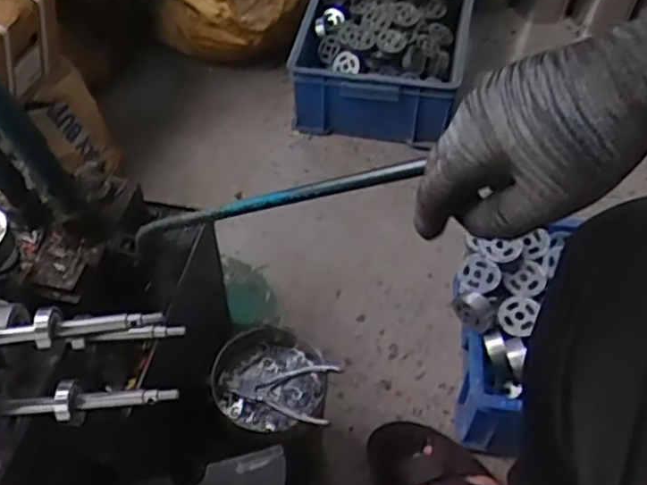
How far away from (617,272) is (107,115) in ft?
3.184

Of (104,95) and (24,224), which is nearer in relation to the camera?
(24,224)

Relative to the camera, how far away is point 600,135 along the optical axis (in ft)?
1.120

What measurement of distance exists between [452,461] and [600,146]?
0.636m

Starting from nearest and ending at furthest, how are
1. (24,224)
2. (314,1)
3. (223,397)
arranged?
(24,224) < (223,397) < (314,1)

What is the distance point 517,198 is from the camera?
0.362m

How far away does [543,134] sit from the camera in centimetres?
34.9

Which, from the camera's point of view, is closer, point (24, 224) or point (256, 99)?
point (24, 224)

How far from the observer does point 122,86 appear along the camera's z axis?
1.291m

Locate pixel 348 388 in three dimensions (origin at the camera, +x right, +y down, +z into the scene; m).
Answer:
(0.034, 0.209, 0.984)

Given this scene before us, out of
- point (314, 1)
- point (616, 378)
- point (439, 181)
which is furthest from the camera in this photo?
point (314, 1)

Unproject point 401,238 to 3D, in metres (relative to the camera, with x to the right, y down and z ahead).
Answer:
(0.125, -0.007, 1.118)

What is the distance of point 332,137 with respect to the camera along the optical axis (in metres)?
1.331

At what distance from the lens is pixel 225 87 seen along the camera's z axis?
1354mm

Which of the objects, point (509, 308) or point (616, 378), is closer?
point (616, 378)

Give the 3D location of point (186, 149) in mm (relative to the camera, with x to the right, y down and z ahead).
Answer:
(-255, -173, 1262)

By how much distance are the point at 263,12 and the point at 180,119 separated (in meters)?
0.264

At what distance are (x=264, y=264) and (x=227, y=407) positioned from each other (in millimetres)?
379

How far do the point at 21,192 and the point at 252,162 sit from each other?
2.143ft

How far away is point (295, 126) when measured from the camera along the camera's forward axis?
1.337 meters

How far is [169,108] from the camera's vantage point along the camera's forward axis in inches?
51.72

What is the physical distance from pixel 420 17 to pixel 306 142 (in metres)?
0.328

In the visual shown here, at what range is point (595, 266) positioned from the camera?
48.3 centimetres
